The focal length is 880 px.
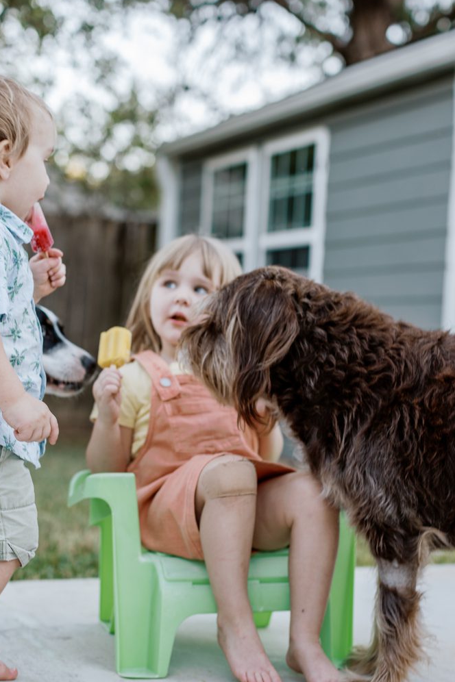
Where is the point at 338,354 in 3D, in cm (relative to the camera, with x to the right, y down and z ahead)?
(32, 4, 249)

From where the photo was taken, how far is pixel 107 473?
109 inches

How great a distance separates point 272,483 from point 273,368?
435 millimetres

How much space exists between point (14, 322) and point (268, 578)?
115 cm

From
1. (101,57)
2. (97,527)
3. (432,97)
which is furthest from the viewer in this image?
(101,57)

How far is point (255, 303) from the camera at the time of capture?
8.42 feet

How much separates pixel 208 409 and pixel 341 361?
2.20 ft

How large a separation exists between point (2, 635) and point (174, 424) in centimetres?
92

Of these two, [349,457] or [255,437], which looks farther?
[255,437]

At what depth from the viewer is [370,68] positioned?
753cm

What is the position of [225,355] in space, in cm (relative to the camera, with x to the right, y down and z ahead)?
(-1, 4, 261)

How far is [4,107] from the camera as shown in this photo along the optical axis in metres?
2.30

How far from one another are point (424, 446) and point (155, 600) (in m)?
0.95

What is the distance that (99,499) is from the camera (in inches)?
119

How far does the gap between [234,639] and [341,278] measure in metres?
5.89

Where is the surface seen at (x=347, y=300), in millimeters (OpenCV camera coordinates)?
(356, -121, 2624)

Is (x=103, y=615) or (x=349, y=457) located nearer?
(x=349, y=457)

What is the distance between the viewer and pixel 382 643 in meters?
2.45

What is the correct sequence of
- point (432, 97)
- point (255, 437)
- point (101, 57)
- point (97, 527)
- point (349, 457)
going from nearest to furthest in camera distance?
point (349, 457)
point (255, 437)
point (97, 527)
point (432, 97)
point (101, 57)

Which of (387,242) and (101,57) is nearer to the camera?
(387,242)

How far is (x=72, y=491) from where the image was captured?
3.04m

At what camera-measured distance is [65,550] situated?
4760 mm

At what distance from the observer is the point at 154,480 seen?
9.74ft
